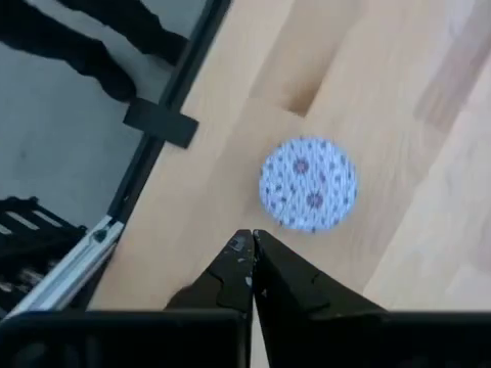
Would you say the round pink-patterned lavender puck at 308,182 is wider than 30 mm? Yes
